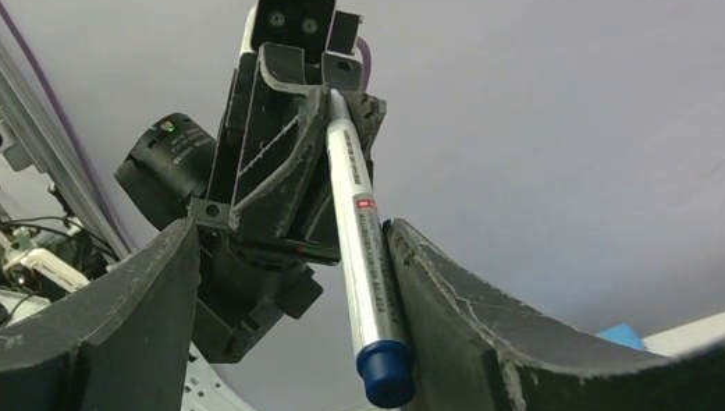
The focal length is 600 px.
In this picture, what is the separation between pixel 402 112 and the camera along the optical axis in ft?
2.320

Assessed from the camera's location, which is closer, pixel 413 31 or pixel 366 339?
pixel 366 339

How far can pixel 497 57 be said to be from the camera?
0.676 meters

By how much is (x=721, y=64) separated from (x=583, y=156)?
0.164m

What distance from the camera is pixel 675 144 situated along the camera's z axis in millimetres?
706

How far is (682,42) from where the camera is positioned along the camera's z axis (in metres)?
0.660

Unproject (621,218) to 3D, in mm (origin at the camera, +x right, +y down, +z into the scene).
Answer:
(301, 13, 746)

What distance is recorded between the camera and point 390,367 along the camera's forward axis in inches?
4.35

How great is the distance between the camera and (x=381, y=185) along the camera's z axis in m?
0.747

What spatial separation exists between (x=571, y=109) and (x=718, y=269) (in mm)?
270

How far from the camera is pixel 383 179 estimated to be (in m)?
0.743

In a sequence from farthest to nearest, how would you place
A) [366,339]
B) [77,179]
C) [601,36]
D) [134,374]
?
[77,179] > [601,36] > [366,339] > [134,374]

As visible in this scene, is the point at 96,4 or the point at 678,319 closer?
the point at 96,4

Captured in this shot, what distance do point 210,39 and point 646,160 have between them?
0.519 metres

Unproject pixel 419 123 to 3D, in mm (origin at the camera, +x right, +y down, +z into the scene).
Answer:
(65, -97, 714)

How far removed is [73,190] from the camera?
0.744 metres

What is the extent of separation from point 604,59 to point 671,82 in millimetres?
76

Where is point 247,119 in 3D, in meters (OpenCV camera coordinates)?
(-0.055, -0.041, 0.277)

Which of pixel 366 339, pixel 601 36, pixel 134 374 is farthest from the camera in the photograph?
pixel 601 36

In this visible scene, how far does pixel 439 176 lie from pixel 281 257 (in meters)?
0.502

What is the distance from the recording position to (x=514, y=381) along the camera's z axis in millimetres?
64

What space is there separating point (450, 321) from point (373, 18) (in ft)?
2.028

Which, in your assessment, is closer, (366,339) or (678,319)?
(366,339)
